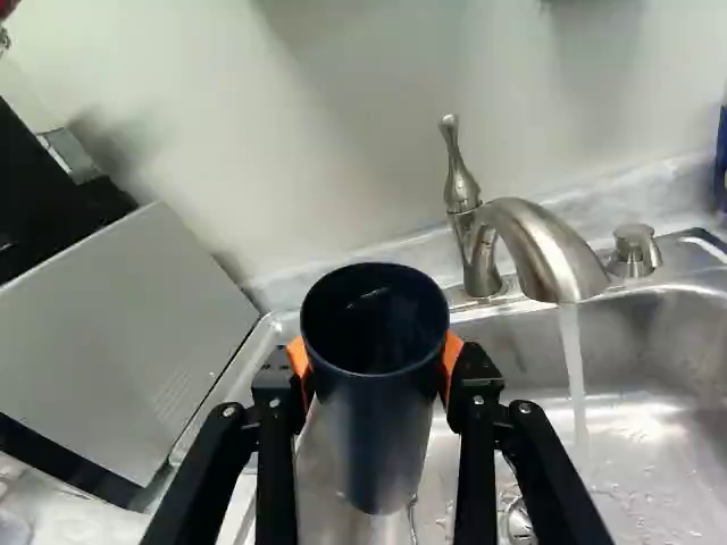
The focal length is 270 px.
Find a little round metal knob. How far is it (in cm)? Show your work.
Pixel: (634, 250)
Opposite edges: (628, 224), (635, 277)
Apparent span = sqrt((635 - 628)**2 + (277 - 224)**2) = 53 px
True span ~ 7.2 cm
Depth = focal length * true span / apparent span = 270 * 7.2 / 53 = 36.7 cm
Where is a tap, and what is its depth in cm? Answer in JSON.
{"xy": [545, 245], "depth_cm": 18.6}
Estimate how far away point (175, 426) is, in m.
0.415
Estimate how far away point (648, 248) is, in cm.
32.0
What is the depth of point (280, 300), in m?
0.635
